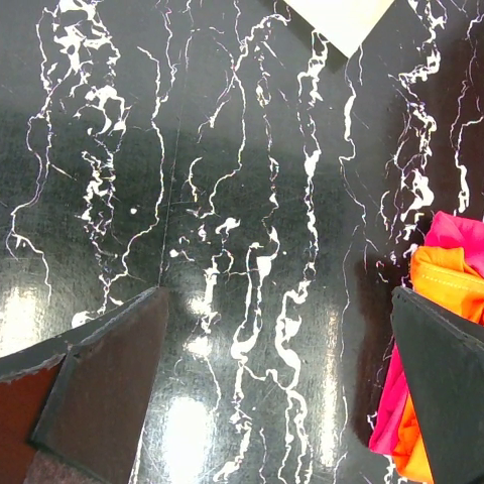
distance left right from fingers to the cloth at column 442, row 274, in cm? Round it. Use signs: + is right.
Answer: +14
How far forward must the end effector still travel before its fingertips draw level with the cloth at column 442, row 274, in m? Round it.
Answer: 0.11
